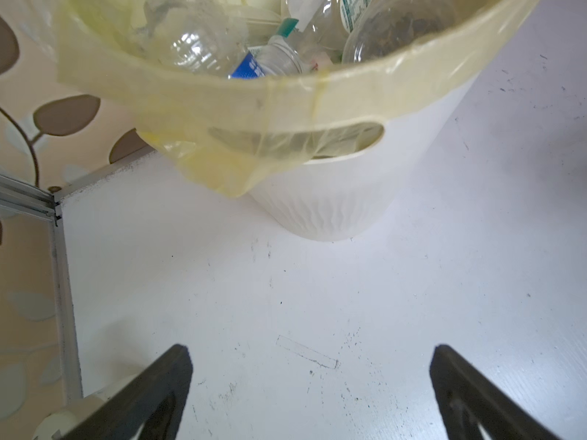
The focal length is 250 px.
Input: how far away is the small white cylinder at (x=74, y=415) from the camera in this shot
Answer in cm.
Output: 25.6 cm
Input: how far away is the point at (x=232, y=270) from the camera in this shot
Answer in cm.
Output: 38.4 cm
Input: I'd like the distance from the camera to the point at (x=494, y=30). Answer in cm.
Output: 8.6 cm
